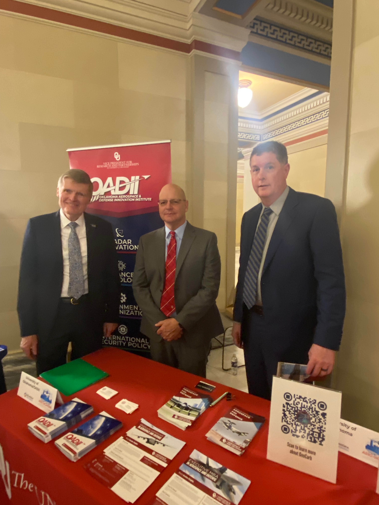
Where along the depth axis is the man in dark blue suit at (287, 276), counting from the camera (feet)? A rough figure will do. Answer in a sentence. Its depth is about 5 feet.
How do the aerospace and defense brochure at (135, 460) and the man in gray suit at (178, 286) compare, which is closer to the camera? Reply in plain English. The aerospace and defense brochure, by the look of it.
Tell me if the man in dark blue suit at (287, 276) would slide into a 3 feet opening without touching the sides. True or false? true
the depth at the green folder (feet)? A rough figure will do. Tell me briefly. Close to 5 feet.
